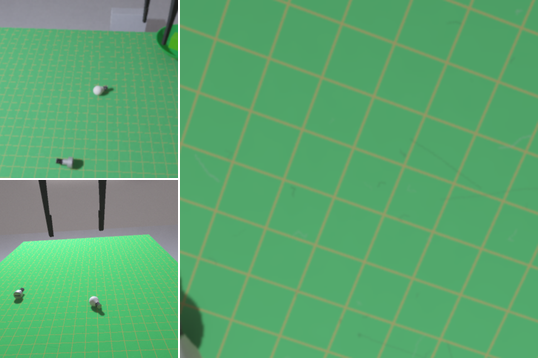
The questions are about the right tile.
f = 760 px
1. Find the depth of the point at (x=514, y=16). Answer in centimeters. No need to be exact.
34cm
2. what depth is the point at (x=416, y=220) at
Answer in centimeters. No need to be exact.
36cm
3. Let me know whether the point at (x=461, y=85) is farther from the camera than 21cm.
yes
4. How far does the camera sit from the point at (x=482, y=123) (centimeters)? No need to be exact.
35cm
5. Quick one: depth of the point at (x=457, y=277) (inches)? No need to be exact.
14in
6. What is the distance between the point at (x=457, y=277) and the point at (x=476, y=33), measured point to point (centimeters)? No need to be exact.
11cm
